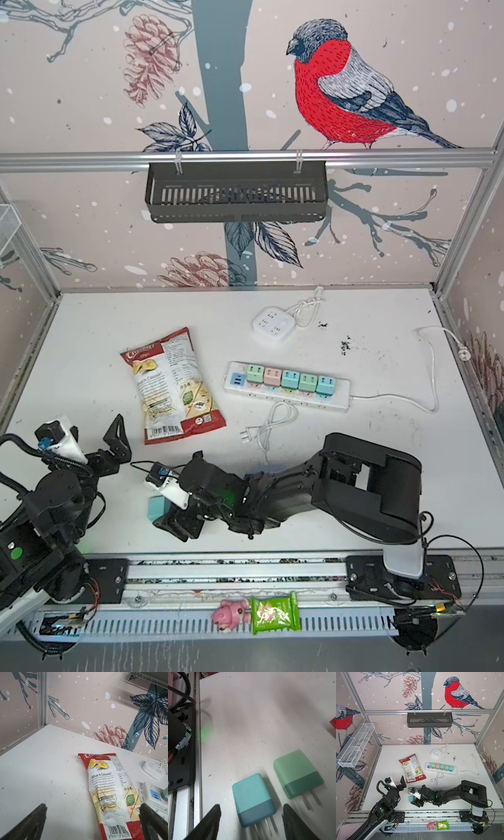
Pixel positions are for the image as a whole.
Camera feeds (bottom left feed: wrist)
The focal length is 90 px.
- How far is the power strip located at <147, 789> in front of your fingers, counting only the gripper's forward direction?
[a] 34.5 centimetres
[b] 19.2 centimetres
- b
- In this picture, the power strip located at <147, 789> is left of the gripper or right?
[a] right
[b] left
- a
